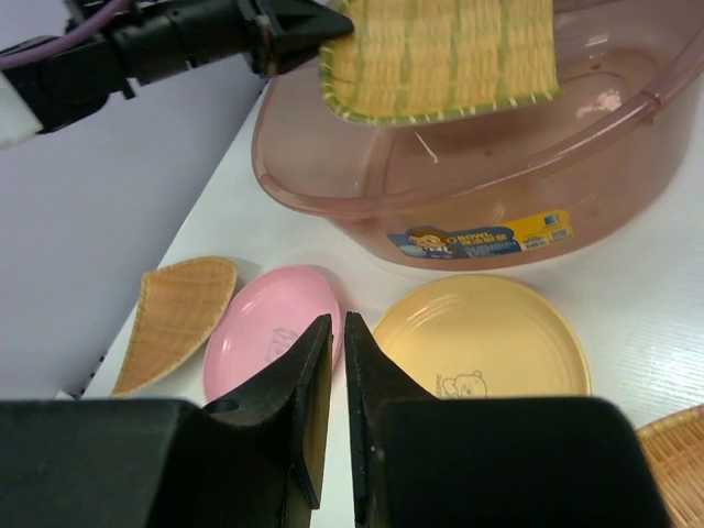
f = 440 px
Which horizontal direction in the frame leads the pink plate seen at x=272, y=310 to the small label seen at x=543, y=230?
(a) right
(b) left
(a) right
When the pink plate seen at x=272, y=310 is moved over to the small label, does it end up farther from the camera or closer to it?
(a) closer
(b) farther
(a) closer
